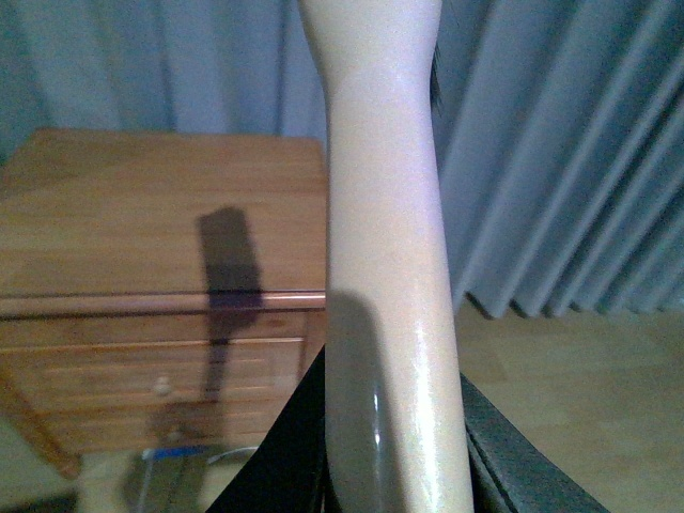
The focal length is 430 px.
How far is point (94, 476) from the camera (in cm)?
68.9
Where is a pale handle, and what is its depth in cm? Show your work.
Position in the image: (385, 214)
Endpoints: (328, 260), (446, 252)
Apparent size = sqrt((446 - 328)^2 + (260 - 252)^2) = 118 px
Physical size ≈ 2.3 cm
Distance from the camera = focal length * physical size / apparent size = 430 * 2.3 / 118 = 8.4 cm
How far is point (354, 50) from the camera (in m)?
0.091
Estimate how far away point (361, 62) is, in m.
0.091
